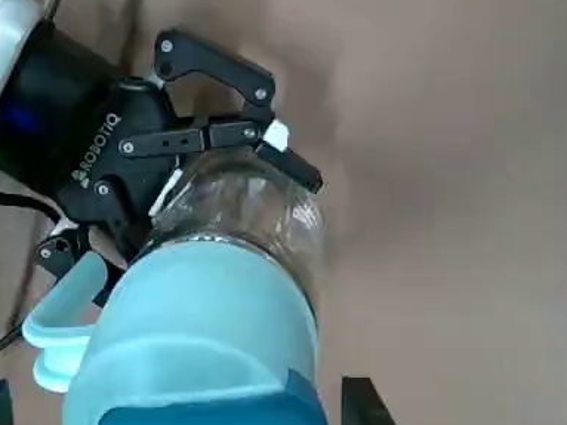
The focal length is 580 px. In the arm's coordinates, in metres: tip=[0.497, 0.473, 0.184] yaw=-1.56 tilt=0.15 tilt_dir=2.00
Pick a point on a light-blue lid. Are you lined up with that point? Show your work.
Light-blue lid: at (188, 397)
Going straight down, the gripper lands at: (180, 385)
Offset right in the image ~ 0.008 m
Offset up in the image ~ 0.012 m (measured parallel to the ground, though from here the point appears below the landing spot)
Image right, in the arm's axes = (cos(yaw), sin(yaw)) = (cos(-1.56), sin(-1.56)) = (0.011, -1.000)
Image up, in the arm's axes = (-sin(yaw), cos(yaw)) = (1.000, 0.011)
Move = offset right * image right + offset up * image up = 0.008 * (0.011, -1.000) + 0.012 * (1.000, 0.011) = (0.012, -0.008) m
New position = tip + move = (0.497, 0.473) + (0.012, -0.008) = (0.509, 0.465) m
Distance to move = sqrt(0.012**2 + (-0.008)**2) = 0.014 m
Lined up (within 0.02 m)? 0.014 < 0.02, so yes
